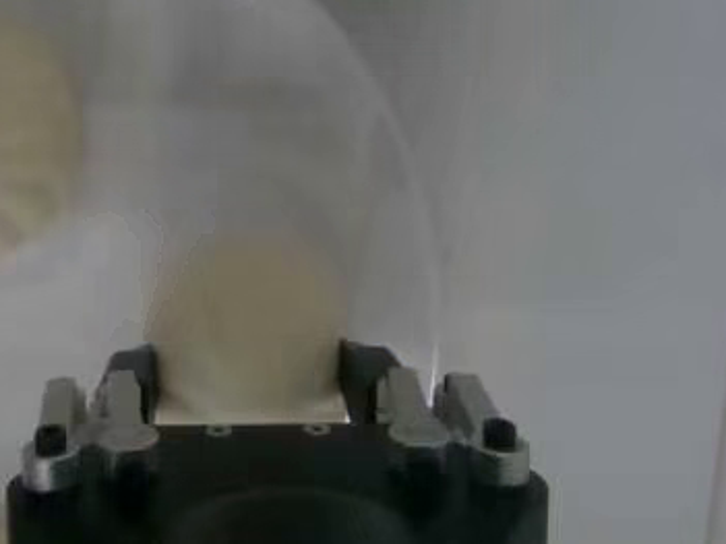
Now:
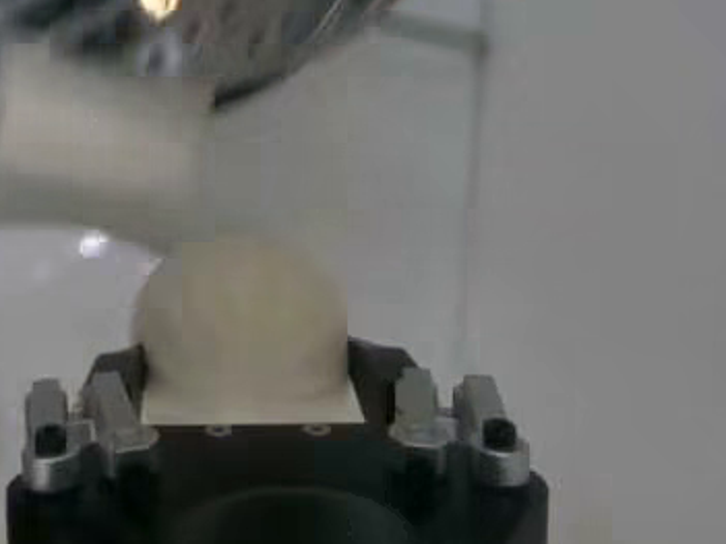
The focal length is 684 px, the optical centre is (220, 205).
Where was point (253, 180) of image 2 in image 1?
out of view
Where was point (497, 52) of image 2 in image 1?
out of view
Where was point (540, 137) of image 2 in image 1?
out of view
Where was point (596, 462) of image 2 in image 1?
out of view
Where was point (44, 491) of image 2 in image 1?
on the gripper
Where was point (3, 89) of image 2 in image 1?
out of view
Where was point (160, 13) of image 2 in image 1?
out of view
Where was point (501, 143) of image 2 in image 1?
out of view
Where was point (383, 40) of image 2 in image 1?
out of view
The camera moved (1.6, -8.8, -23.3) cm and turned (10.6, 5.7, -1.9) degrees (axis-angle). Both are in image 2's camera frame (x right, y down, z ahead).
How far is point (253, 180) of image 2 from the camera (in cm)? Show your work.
Match in image 1: out of view, so can't triangulate
Depth by eye ≈ 49.8 cm
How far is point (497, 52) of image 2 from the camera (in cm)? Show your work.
Match in image 1: out of view, so can't triangulate
Depth by eye ≈ 56.5 cm
